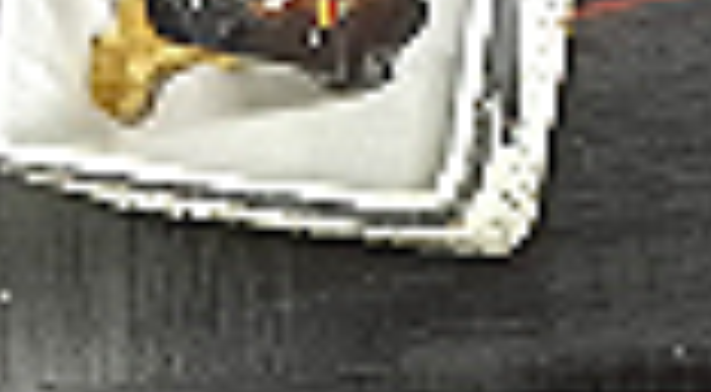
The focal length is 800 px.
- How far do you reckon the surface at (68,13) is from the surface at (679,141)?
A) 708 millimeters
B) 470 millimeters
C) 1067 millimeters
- B) 470 millimeters
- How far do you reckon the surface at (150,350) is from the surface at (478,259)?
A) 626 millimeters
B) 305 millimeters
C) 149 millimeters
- B) 305 millimeters
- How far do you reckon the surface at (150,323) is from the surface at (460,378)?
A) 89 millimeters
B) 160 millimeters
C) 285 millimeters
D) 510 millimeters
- C) 285 millimeters
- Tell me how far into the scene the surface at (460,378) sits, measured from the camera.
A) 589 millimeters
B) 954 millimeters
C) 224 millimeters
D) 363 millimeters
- A) 589 millimeters
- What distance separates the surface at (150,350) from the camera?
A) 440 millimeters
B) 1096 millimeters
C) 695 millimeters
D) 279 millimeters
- C) 695 millimeters
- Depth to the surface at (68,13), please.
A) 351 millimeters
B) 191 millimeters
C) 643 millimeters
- C) 643 millimeters
